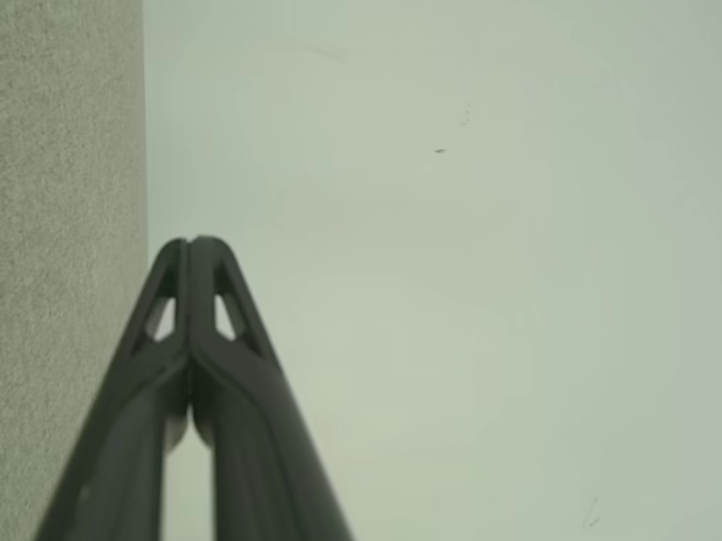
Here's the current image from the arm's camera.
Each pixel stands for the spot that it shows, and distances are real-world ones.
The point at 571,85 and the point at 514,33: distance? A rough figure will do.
2 in
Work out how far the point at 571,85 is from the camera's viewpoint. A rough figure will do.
18 in
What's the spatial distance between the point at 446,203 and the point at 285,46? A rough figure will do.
6 in
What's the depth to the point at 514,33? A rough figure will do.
17 in
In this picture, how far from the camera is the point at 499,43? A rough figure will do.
17 in
